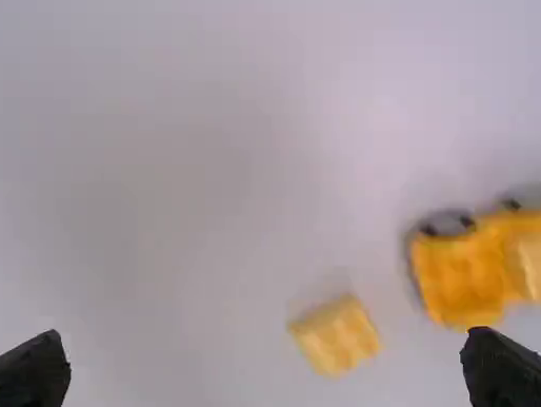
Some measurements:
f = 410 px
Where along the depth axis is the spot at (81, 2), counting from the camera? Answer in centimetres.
approximately 21.4 cm

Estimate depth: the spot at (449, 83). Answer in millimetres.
approximately 226 mm

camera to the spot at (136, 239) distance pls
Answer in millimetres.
approximately 244 mm

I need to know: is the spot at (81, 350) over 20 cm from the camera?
yes

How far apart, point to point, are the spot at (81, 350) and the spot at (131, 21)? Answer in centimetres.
approximately 20.1 cm

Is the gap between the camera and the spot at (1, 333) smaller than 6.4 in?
no

